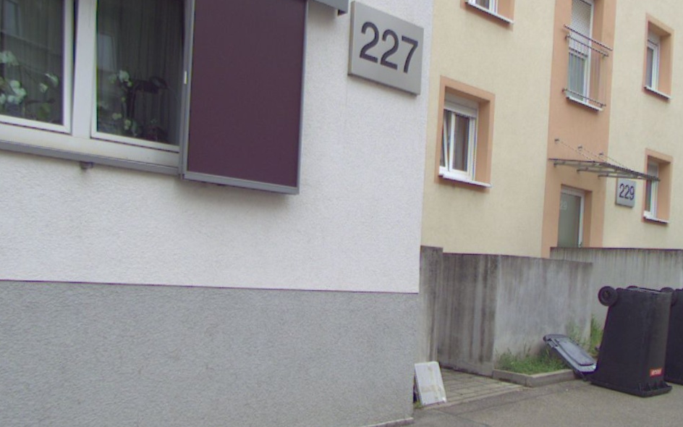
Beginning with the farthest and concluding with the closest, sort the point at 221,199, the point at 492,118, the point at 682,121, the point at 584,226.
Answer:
the point at 682,121
the point at 584,226
the point at 492,118
the point at 221,199

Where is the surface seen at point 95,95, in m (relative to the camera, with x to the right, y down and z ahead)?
(-1.59, -0.73, 4.62)

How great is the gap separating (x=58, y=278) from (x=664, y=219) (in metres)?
14.8

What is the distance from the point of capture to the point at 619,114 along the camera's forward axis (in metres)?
14.4

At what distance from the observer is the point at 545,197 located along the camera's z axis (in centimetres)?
1262

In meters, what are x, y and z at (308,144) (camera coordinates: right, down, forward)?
(-0.23, -0.45, 4.93)

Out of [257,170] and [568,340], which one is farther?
[568,340]

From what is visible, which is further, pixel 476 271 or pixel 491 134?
pixel 491 134

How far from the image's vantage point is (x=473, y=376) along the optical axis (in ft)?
24.2

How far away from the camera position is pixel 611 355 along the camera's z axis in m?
7.41

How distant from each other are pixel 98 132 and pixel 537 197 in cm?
957

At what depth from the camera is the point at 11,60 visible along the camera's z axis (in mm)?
3923

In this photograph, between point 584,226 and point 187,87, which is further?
point 584,226

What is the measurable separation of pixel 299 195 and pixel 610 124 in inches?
425

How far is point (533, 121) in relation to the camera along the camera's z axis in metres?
12.4

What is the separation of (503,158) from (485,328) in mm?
4682

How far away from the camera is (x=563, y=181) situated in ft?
43.0

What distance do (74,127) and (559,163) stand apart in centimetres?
1032

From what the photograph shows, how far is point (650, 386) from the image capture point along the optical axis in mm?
7259

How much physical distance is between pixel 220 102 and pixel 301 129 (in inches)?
24.9

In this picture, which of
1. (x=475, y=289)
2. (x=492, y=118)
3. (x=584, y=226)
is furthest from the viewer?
(x=584, y=226)

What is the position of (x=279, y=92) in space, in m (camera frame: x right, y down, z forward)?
(-0.40, -0.74, 4.62)

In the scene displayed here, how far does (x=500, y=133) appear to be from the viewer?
1165 centimetres
